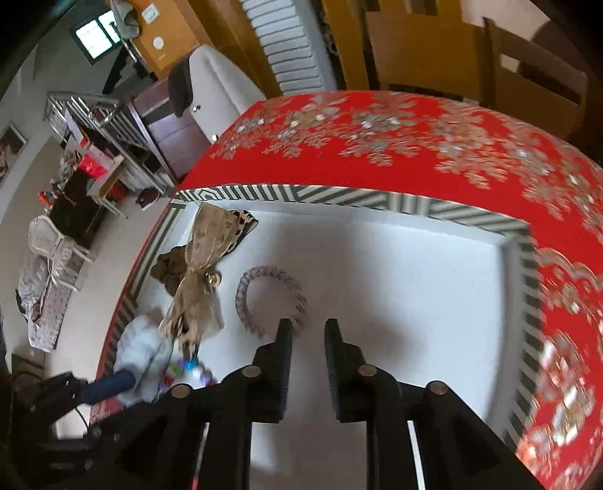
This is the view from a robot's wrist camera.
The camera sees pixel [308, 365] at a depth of 15 centimetres.
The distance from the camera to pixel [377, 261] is 16 centimetres.
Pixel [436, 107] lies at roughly 23 centimetres from the camera.
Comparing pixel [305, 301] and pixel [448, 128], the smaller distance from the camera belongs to pixel [305, 301].
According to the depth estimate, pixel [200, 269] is 17 centimetres from the camera.
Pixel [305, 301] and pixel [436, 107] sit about 32 centimetres from each other.
